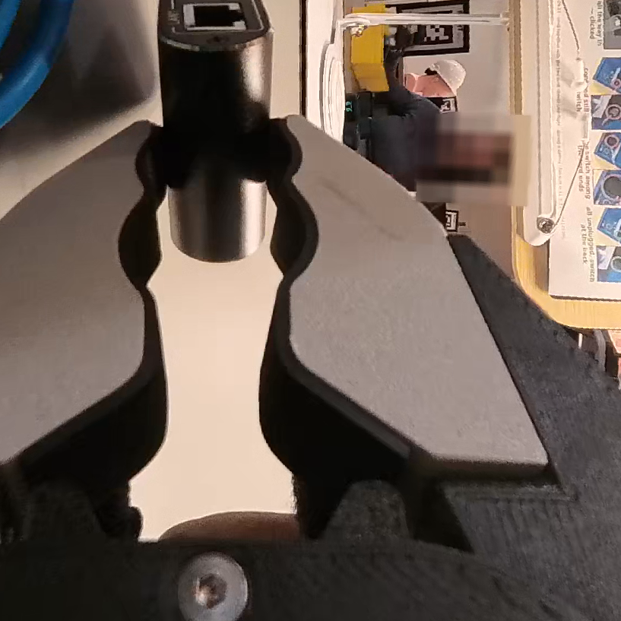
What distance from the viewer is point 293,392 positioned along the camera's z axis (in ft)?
0.248

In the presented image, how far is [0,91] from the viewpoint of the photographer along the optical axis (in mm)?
94

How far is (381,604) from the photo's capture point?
5.7 cm

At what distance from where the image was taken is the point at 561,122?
0.479 metres

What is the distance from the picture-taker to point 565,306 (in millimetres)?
504

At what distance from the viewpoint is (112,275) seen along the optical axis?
0.278 ft

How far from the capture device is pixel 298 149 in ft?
0.365
